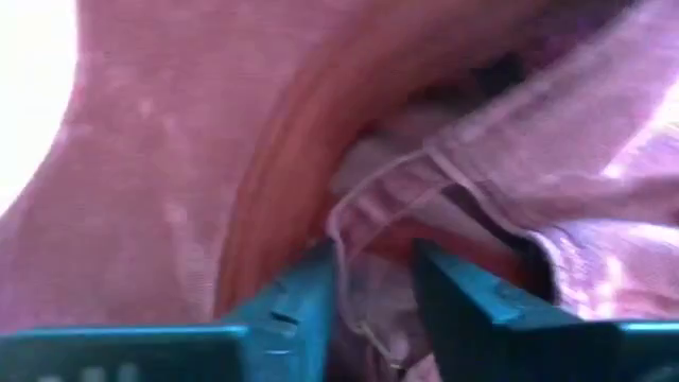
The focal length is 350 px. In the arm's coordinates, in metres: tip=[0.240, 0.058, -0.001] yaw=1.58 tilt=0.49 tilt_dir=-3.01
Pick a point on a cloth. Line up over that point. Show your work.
Cloth: pixel (367, 212)
Where the gripper would land: (379, 250)
Offset right in the image ≈ -0.004 m
Offset up in the image ≈ 0.012 m
Image right, in the arm's axes = (cos(yaw), sin(yaw)) = (cos(1.58), sin(1.58)) = (-0.009, 1.000)
Image up, in the arm's axes = (-sin(yaw), cos(yaw)) = (-1.000, -0.009)
Move = offset right * image right + offset up * image up = -0.004 * (-0.009, 1.000) + 0.012 * (-1.000, -0.009) = (-0.012, -0.004) m
New position = tip + move = (0.240, 0.058) + (-0.012, -0.004) = (0.228, 0.054) m
Distance to move = sqrt((-0.012)^2 + (-0.004)^2) = 0.013 m
Lined up before the move (within 0.02 m)? 0.013 < 0.02, so yes
